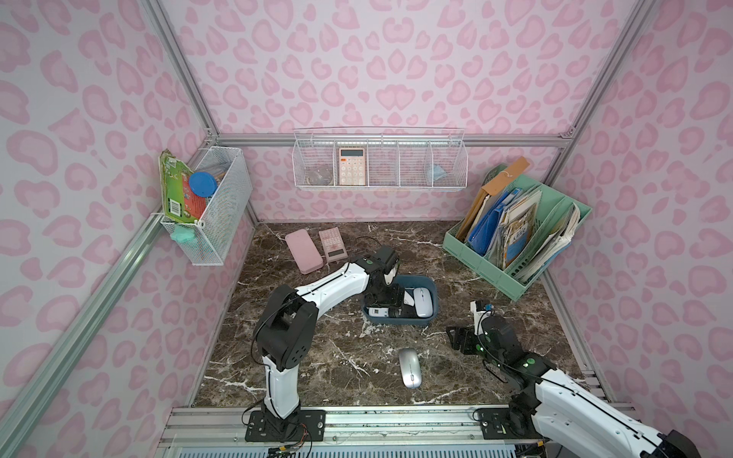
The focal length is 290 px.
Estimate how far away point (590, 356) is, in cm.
90.9
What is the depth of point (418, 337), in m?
0.903
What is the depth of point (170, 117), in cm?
78.3
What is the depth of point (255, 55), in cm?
79.7
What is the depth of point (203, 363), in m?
0.905
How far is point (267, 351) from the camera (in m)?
0.515
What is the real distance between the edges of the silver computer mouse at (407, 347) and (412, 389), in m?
0.117
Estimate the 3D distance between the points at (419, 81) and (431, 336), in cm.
78.2
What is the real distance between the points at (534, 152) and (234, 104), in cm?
102.7
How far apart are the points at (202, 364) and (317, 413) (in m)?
0.416
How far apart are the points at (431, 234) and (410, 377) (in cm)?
57.5
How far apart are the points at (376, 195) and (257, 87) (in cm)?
55.0
